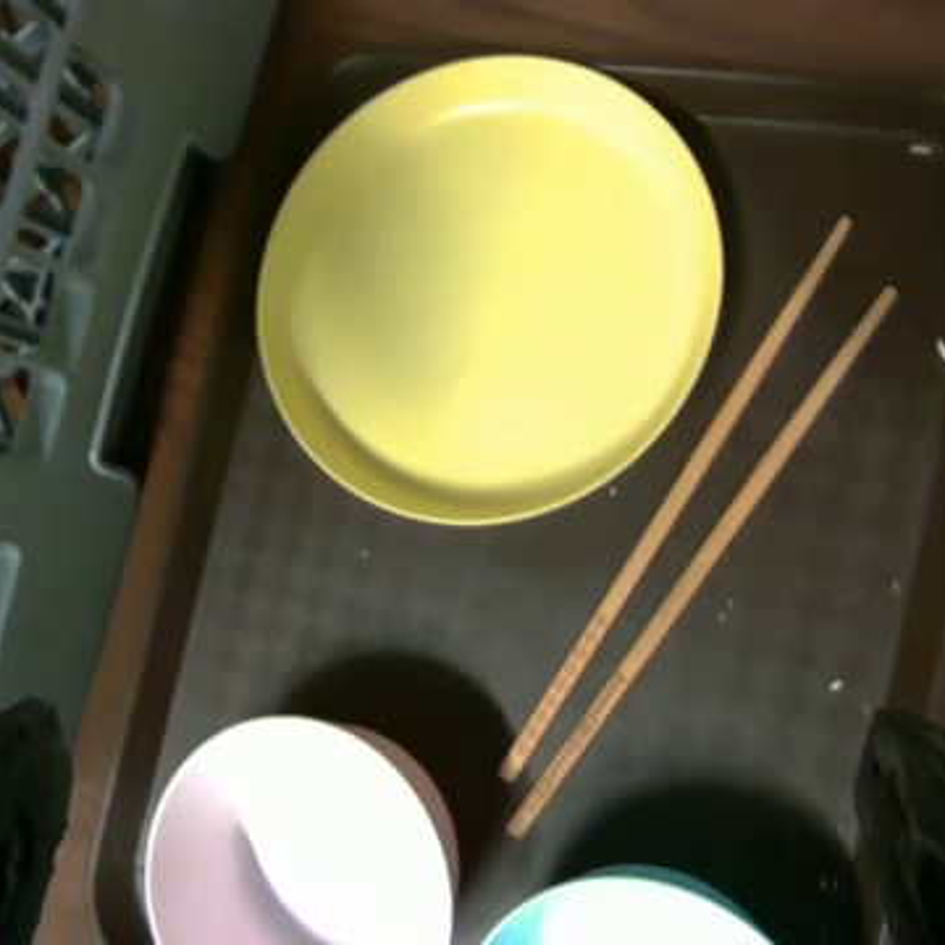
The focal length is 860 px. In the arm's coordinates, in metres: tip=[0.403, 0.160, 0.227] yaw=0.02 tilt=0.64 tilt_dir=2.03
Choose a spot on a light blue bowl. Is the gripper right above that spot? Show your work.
Light blue bowl: pixel (631, 904)
Going straight down, the gripper lands at: (646, 651)
Error right in the picture ≈ -0.005 m
Error up in the picture ≈ -0.078 m
Picture right, in the arm's axes = (cos(yaw), sin(yaw)) = (cos(0.02), sin(0.02)) = (1.000, 0.020)
Picture up, in the arm's axes = (-sin(yaw), cos(yaw)) = (-0.020, 1.000)
Move = error right * picture right + error up * picture up = -0.005 * (1.000, 0.020) + (-0.078) * (-0.020, 1.000) = (-0.003, -0.078) m
Goal = tip + move = (0.403, 0.160) + (-0.003, -0.078) = (0.400, 0.082) m
Length of the move = sqrt((-0.003)^2 + (-0.078)^2) = 0.078 m
Lined up (within 0.02 m)? 0.078 >= 0.02, so no
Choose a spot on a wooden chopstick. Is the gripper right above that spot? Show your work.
Wooden chopstick: pixel (759, 481)
Going straight down, the gripper lands at: (646, 651)
Error right in the picture ≈ 0.042 m
Error up in the picture ≈ 0.061 m
Picture right, in the arm's axes = (cos(yaw), sin(yaw)) = (cos(0.02), sin(0.02)) = (1.000, 0.020)
Picture up, in the arm's axes = (-sin(yaw), cos(yaw)) = (-0.020, 1.000)
Move = error right * picture right + error up * picture up = 0.042 * (1.000, 0.020) + 0.061 * (-0.020, 1.000) = (0.041, 0.062) m
Goal = tip + move = (0.403, 0.160) + (0.041, 0.062) = (0.444, 0.222) m
Length of the move = sqrt(0.041^2 + 0.062^2) = 0.074 m
Lined up (within 0.02 m)? 0.074 >= 0.02, so no
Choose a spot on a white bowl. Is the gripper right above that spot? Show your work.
White bowl: pixel (297, 843)
Going straight down, the gripper lands at: (646, 651)
Error right in the picture ≈ -0.141 m
Error up in the picture ≈ -0.080 m
Picture right, in the arm's axes = (cos(yaw), sin(yaw)) = (cos(0.02), sin(0.02)) = (1.000, 0.020)
Picture up, in the arm's axes = (-sin(yaw), cos(yaw)) = (-0.020, 1.000)
Move = error right * picture right + error up * picture up = -0.141 * (1.000, 0.020) + (-0.080) * (-0.020, 1.000) = (-0.139, -0.083) m
Goal = tip + move = (0.403, 0.160) + (-0.139, -0.083) = (0.264, 0.077) m
Length of the move = sqrt((-0.139)^2 + (-0.083)^2) = 0.162 m
Lined up (within 0.02 m)? 0.162 >= 0.02, so no
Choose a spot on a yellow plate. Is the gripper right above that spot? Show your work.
Yellow plate: pixel (492, 300)
Going straight down, the gripper lands at: (646, 651)
Error right in the picture ≈ -0.057 m
Error up in the picture ≈ 0.138 m
Picture right, in the arm's axes = (cos(yaw), sin(yaw)) = (cos(0.02), sin(0.02)) = (1.000, 0.020)
Picture up, in the arm's axes = (-sin(yaw), cos(yaw)) = (-0.020, 1.000)
Move = error right * picture right + error up * picture up = -0.057 * (1.000, 0.020) + 0.138 * (-0.020, 1.000) = (-0.060, 0.137) m
Goal = tip + move = (0.403, 0.160) + (-0.060, 0.137) = (0.343, 0.297) m
Length of the move = sqrt((-0.060)^2 + 0.137^2) = 0.150 m
Lined up (within 0.02 m)? 0.150 >= 0.02, so no
